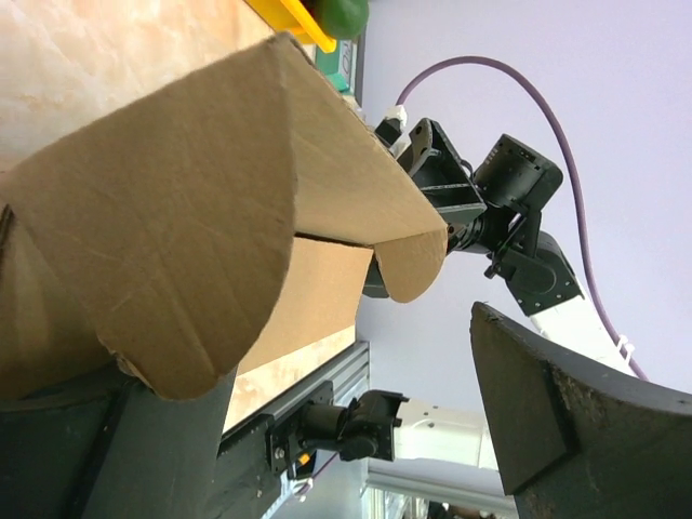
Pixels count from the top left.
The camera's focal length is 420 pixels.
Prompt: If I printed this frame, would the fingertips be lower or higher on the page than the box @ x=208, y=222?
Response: lower

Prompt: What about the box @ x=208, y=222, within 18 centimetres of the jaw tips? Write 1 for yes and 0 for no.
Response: 1

